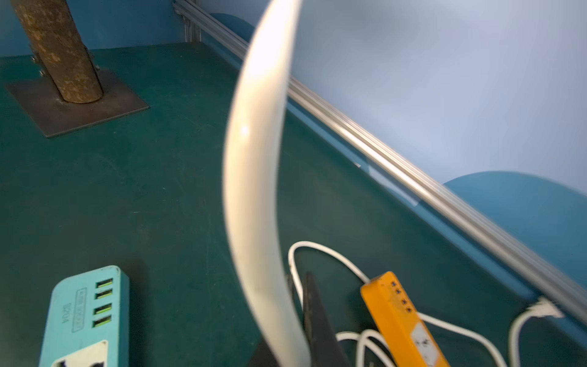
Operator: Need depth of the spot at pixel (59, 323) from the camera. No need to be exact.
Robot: 18 cm
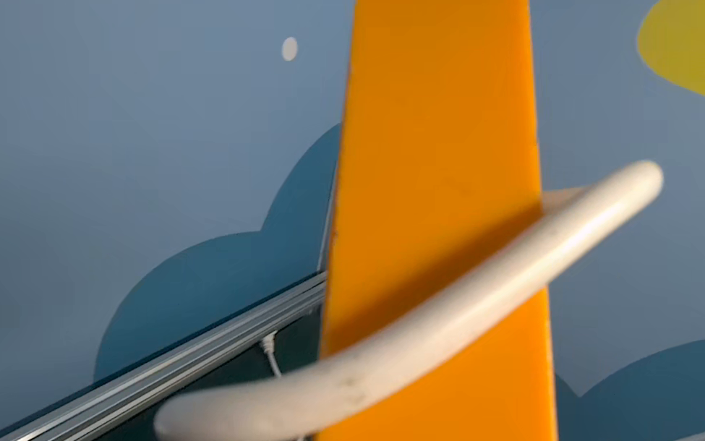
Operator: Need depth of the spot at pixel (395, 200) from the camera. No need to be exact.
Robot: 7 cm
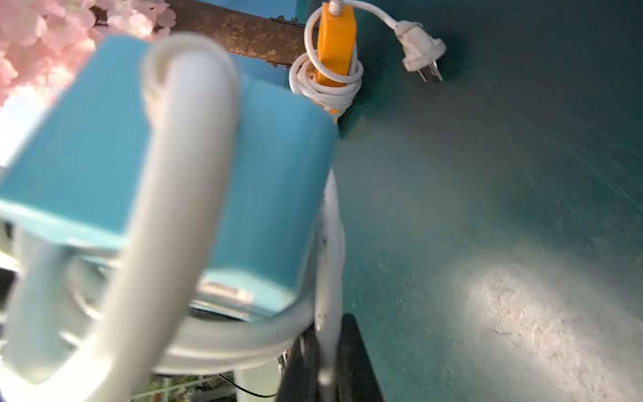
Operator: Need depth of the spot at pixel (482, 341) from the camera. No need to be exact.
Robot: 22 cm
